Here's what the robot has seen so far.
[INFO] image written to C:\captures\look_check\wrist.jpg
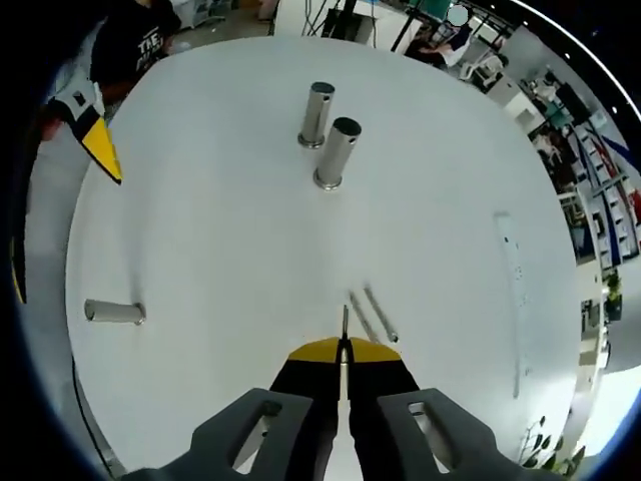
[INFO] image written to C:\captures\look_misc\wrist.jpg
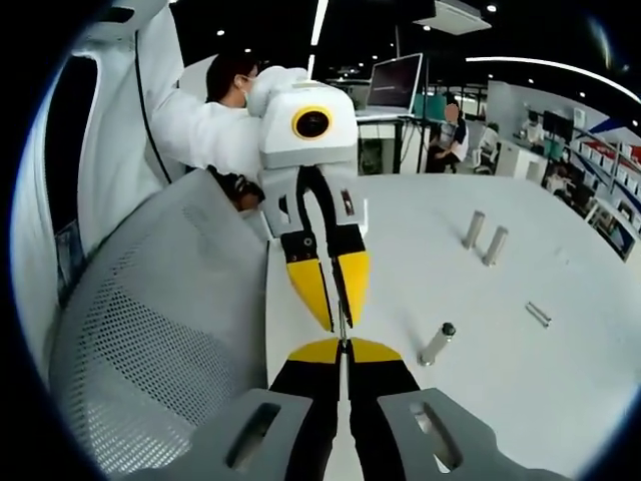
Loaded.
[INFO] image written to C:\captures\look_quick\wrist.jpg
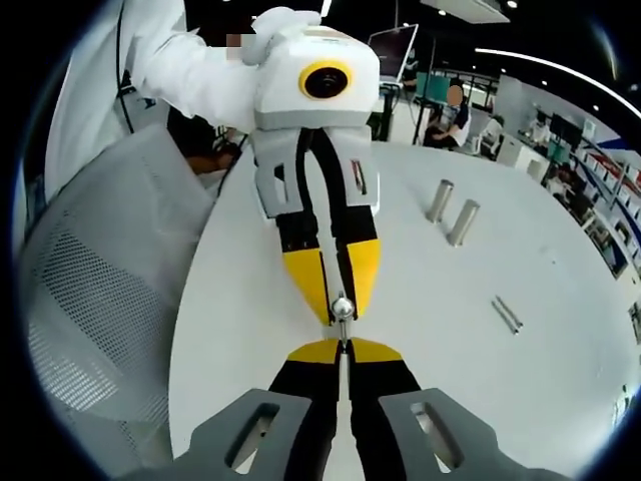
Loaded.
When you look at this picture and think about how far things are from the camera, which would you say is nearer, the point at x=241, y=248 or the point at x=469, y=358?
The point at x=469, y=358.

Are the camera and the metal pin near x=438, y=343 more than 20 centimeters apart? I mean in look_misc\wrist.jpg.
no

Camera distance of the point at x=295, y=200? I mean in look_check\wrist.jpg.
Roughly 17.1 centimeters from the viewpoint.

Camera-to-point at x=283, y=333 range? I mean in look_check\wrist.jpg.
The depth is 14.1 centimeters.

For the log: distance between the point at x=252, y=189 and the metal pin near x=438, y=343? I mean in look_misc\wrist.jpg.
My estimate is 81.2 centimeters.

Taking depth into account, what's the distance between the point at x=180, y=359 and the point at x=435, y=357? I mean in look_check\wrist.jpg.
My estimate is 21.6 centimeters.

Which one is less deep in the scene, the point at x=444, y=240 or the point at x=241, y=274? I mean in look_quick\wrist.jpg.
The point at x=241, y=274 is nearer the lens.

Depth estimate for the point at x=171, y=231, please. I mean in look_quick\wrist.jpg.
Looks like 21.7 centimeters.

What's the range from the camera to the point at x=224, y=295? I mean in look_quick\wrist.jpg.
Maybe 18.3 centimeters.

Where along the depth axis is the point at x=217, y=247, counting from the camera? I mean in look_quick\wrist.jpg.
Depth: 22.7 centimeters.

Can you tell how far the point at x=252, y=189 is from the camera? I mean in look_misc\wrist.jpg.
Looks like 78.0 centimeters.

